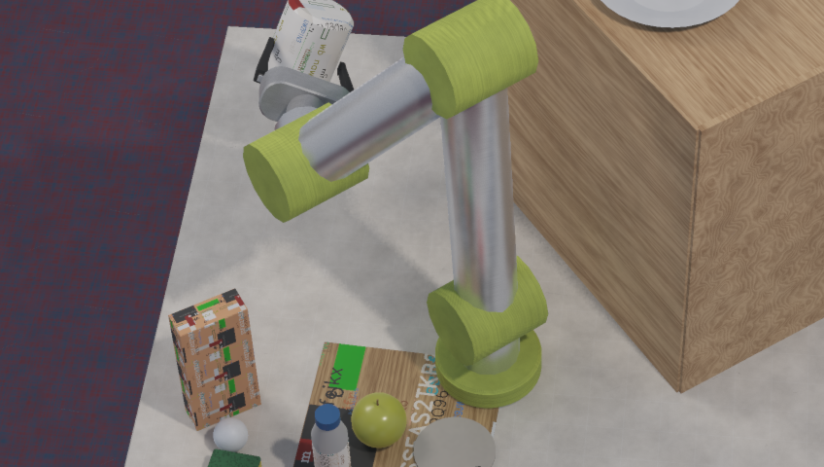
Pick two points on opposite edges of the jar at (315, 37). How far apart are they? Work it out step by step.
Real size ~ 8.9 cm
Edges: (276, 30), (345, 43)
Size in pixels = sqrt((345 - 276)**2 + (43 - 30)**2) = 70 px
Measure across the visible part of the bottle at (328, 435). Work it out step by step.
Real size ~ 4.2 cm
Edges: (312, 437), (347, 434)
Size in pixels = sqrt((347 - 312)**2 + (437 - 434)**2) = 35 px
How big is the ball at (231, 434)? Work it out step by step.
Real size ~ 4.2 cm
Edges: (213, 434), (247, 434)
Size in pixels = 247 - 213 = 34 px
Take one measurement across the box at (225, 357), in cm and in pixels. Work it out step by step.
Real size ~ 9.3 cm
Edges: (178, 366), (253, 352)
Size in pixels = sqrt((253 - 178)**2 + (366 - 352)**2) = 76 px
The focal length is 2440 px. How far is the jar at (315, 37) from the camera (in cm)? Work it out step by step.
Distance = focal length * real size / size in pixels = 2440 * 8.9 / 70 = 310.2 cm
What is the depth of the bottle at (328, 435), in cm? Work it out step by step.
Distance = focal length * real size / size in pixels = 2440 * 4.2 / 35 = 292.8 cm
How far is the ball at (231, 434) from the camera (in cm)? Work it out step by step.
Distance = focal length * real size / size in pixels = 2440 * 4.2 / 34 = 301.4 cm
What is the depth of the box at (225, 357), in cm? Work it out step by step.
Distance = focal length * real size / size in pixels = 2440 * 9.3 / 76 = 298.6 cm
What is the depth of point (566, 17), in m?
2.850
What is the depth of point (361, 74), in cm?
341.6
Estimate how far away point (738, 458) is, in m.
2.972
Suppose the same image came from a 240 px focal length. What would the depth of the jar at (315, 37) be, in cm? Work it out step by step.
Distance = focal length * real size / size in pixels = 240 * 8.9 / 70 = 30.5 cm
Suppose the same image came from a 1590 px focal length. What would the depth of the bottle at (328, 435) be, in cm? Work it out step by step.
Distance = focal length * real size / size in pixels = 1590 * 4.2 / 35 = 190.8 cm
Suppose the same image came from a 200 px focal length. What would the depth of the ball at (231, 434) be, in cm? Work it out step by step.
Distance = focal length * real size / size in pixels = 200 * 4.2 / 34 = 24.7 cm
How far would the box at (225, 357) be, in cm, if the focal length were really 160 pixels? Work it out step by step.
Distance = focal length * real size / size in pixels = 160 * 9.3 / 76 = 19.6 cm
